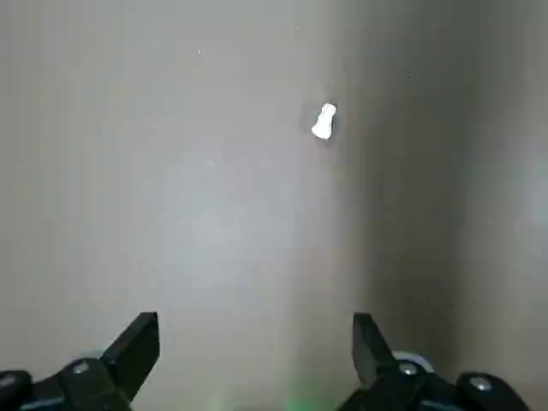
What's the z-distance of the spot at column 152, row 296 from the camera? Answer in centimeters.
61.9

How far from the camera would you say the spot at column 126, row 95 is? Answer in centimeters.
54.3

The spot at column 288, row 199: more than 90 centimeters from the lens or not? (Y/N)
N

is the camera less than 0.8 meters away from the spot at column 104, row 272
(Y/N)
Y

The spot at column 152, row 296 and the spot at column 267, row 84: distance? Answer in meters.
0.432

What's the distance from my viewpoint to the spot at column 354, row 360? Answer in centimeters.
13.4

